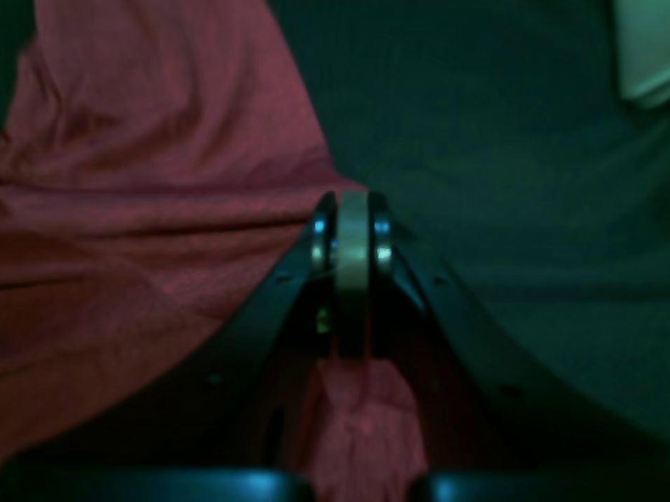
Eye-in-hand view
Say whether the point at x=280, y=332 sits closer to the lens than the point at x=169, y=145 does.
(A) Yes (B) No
A
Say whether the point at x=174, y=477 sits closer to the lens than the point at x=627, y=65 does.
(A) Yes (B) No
A
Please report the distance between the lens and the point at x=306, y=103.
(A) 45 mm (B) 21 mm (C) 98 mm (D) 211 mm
D
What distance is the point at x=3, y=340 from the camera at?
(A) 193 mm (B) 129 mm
A
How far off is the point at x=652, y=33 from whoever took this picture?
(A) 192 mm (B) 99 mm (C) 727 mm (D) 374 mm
A
